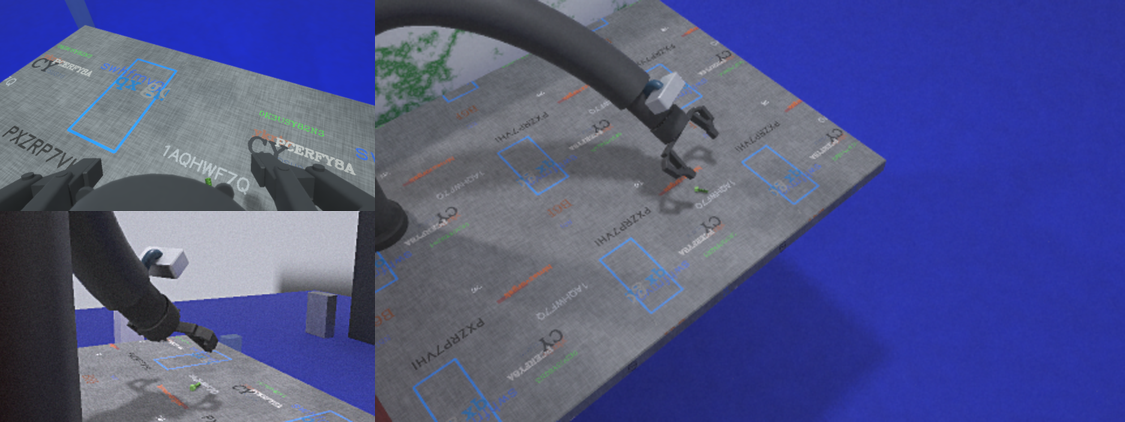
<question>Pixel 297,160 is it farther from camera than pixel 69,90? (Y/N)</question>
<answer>N</answer>
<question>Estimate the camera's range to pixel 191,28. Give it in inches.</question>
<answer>66.3 inches</answer>
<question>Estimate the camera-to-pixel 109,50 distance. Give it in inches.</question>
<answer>11.2 inches</answer>
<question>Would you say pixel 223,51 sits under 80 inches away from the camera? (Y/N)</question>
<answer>Y</answer>
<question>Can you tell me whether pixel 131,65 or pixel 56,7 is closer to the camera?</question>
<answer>Pixel 131,65</answer>
